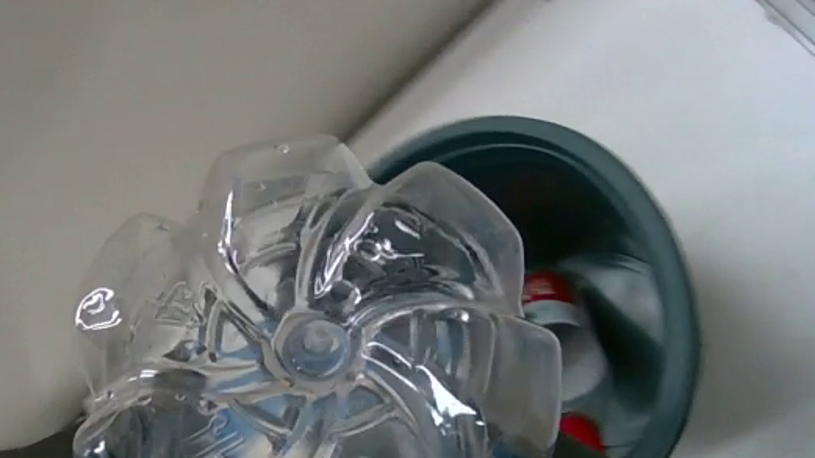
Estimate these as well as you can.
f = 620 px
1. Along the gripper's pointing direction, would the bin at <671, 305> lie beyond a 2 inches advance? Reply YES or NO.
YES
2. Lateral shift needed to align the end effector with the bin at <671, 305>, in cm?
right: 13.8
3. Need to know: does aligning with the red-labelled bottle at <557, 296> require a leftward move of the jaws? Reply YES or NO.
NO
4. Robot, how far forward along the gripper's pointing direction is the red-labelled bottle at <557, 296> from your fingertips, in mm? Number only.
194
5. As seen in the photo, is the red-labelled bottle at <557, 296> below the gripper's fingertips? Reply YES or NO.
NO
